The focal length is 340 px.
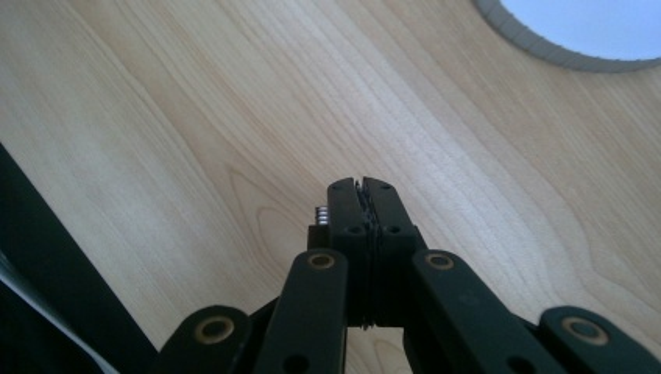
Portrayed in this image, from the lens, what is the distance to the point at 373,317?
0.269 feet

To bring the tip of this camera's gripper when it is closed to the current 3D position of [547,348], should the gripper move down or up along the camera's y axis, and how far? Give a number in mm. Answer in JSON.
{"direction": "down", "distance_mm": 20}

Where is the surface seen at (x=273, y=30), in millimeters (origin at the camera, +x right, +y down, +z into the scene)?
(-33, -92, 198)

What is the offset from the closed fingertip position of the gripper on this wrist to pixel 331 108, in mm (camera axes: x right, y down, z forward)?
(-8, -52, 83)

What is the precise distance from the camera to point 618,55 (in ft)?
0.573

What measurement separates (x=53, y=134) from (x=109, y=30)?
7.2 cm

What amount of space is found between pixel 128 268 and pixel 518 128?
0.238 metres

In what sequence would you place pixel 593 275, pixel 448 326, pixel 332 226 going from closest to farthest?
pixel 448 326
pixel 332 226
pixel 593 275

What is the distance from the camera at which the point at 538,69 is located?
190 mm

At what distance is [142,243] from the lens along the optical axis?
7.78 inches

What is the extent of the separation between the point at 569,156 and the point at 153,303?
0.825 ft

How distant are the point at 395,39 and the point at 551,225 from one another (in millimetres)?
136

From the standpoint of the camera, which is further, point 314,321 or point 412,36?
point 412,36

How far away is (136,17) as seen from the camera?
0.665 ft

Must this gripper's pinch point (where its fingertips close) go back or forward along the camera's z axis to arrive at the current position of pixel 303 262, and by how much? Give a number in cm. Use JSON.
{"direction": "back", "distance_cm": 4.1}

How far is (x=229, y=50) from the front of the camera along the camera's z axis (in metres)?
0.199

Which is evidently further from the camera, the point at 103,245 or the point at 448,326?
the point at 103,245

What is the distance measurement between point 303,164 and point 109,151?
0.382 feet

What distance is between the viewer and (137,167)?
0.655 ft

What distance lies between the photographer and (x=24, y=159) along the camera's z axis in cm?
20.3

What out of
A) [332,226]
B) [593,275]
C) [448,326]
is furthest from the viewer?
[593,275]

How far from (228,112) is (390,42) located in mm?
102

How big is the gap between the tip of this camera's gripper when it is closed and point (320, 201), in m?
0.082

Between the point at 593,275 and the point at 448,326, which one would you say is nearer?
the point at 448,326

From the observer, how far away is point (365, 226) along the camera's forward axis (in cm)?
8.6

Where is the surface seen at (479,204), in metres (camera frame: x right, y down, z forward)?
(0.084, 0.010, 0.189)

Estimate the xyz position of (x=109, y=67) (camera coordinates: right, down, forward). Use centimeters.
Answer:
(-13.3, -7.2, 20.3)
